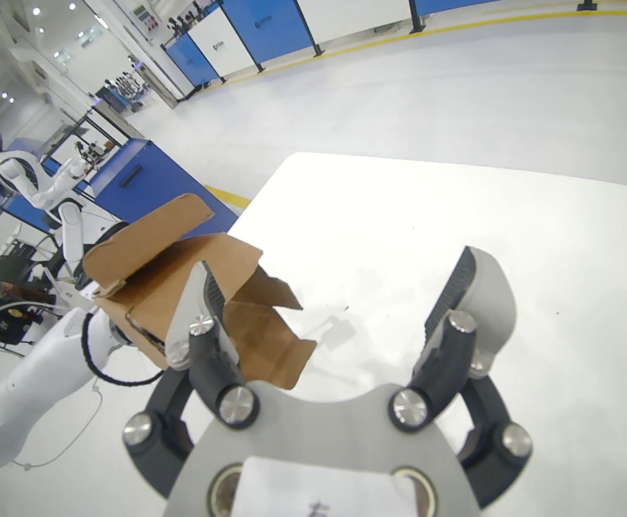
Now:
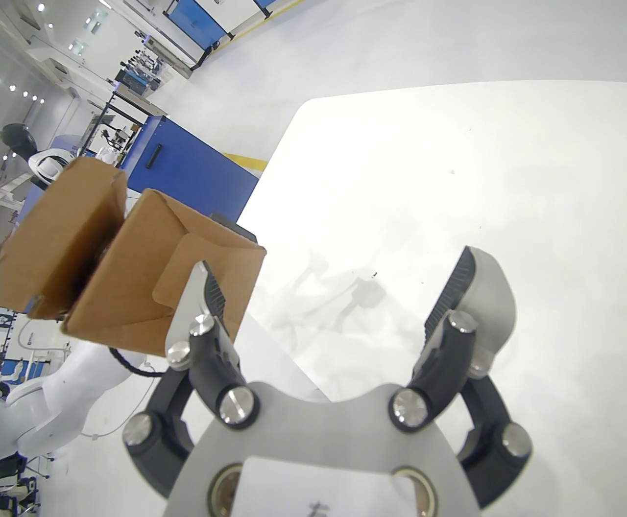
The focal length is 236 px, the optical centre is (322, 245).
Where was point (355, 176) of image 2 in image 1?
[333, 222]
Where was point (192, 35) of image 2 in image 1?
[185, 72]
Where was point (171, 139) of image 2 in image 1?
[152, 163]
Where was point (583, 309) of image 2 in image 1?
[513, 343]
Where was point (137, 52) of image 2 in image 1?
[124, 73]
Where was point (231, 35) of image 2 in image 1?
[223, 79]
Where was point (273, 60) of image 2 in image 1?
[260, 109]
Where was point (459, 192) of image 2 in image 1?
[418, 244]
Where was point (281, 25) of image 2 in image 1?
[272, 81]
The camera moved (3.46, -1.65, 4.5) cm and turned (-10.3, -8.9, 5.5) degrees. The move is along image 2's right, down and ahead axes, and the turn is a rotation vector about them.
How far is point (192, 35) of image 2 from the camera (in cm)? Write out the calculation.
In image 1: (185, 72)
Lens distortion: too large to triangulate
Depth ≈ 478.4 cm
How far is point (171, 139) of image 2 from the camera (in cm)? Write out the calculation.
In image 1: (152, 163)
Lens distortion: too large to triangulate
Depth ≈ 117.7 cm
